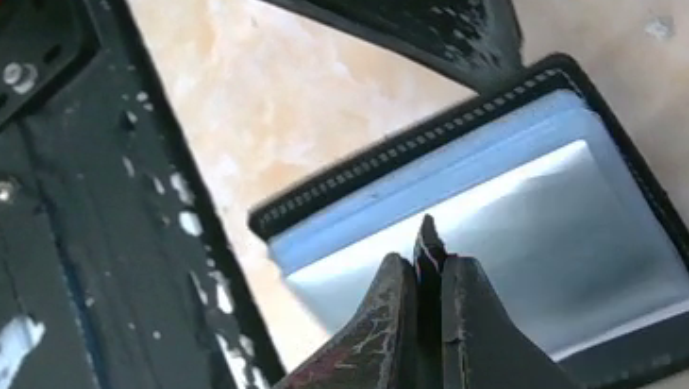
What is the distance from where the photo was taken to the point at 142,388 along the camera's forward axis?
31.3 centimetres

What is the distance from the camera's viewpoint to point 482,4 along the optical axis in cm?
18.8

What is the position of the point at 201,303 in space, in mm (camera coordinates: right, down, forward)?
(-50, 39, 308)

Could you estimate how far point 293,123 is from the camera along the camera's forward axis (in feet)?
1.00

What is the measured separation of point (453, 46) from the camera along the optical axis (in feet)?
0.64

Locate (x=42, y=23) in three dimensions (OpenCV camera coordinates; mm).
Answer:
(-132, -76, 380)

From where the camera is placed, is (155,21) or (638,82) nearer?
(638,82)

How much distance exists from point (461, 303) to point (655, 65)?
150mm

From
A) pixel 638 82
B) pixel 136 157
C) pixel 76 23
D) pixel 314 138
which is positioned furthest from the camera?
pixel 76 23

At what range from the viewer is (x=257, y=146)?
0.31 meters

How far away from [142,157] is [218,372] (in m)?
0.10

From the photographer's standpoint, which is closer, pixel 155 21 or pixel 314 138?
pixel 314 138

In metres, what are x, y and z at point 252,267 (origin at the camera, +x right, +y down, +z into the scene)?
(-0.032, 0.026, 0.301)

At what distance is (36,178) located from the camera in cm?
36.7

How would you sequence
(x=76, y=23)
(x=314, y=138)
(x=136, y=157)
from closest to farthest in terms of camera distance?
1. (x=314, y=138)
2. (x=136, y=157)
3. (x=76, y=23)

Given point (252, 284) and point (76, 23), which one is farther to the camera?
point (76, 23)

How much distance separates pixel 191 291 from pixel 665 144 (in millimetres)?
177

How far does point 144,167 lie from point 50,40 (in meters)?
0.08

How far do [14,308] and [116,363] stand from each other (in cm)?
6.0

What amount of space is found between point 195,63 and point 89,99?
0.184ft

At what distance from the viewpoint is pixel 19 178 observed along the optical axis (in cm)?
37.0

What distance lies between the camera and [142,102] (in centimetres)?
34.8

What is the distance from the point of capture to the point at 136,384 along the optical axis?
1.031 ft
